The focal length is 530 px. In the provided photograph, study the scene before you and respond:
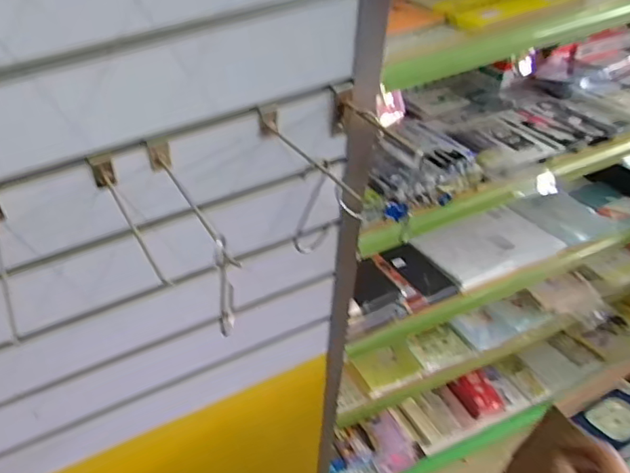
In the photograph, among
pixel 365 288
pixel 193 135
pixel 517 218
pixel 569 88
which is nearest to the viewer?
pixel 193 135

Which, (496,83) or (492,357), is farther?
(492,357)

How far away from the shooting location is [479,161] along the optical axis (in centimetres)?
92.1

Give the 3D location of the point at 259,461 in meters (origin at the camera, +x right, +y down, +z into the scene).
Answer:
(-0.145, 0.569, 1.307)

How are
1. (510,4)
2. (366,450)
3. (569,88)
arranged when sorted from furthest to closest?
(366,450) → (569,88) → (510,4)

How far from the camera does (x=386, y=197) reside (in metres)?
0.854

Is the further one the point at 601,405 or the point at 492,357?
the point at 492,357

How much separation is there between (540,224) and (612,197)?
16.9 centimetres

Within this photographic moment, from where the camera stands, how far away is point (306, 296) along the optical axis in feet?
2.674

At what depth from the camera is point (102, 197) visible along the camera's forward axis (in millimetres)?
520

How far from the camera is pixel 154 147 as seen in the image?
52.6 centimetres

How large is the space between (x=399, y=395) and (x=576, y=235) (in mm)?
523

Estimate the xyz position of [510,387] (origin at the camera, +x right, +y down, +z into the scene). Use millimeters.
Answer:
(532, 428, 1596)

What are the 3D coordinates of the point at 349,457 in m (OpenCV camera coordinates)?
(0.082, 0.578, 1.394)

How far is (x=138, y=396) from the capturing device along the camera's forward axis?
0.763 m

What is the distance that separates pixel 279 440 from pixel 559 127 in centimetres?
91.2

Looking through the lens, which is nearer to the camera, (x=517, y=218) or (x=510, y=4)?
(x=510, y=4)

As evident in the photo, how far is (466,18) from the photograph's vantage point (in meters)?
0.738

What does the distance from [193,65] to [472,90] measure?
0.840m

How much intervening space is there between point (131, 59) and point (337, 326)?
22.06 inches

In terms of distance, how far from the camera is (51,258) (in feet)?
1.749

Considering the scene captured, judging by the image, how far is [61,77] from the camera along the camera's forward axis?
43.7cm

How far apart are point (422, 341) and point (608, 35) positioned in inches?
29.79
